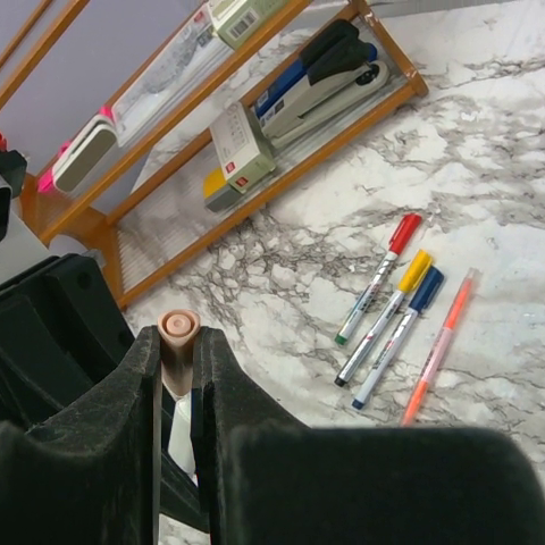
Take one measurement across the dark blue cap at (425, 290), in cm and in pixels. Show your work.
True size ≈ 3.9 cm
Edges: (415, 310), (437, 270)
Apparent size = √((437 − 415)² + (310 − 270)²) = 46 px
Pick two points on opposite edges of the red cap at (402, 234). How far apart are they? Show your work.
True size ≈ 4.2 cm
Edges: (391, 251), (416, 213)
Apparent size = √((416 − 391)² + (251 − 213)²) = 45 px
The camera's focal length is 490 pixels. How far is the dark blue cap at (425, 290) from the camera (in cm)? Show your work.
Distance from the camera = focal length × true size / apparent size = 490 × 3.9 / 46 = 41.5 cm
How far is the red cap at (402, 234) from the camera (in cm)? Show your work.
Distance from the camera = focal length × true size / apparent size = 490 × 4.2 / 45 = 45.7 cm
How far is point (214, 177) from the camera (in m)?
0.64
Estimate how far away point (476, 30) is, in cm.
49.6
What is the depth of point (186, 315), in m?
0.14
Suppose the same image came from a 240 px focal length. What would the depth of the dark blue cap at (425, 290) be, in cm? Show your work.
Distance from the camera = focal length × true size / apparent size = 240 × 3.9 / 46 = 20.3 cm
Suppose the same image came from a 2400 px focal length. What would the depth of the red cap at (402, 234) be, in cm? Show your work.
Distance from the camera = focal length × true size / apparent size = 2400 × 4.2 / 45 = 224.0 cm
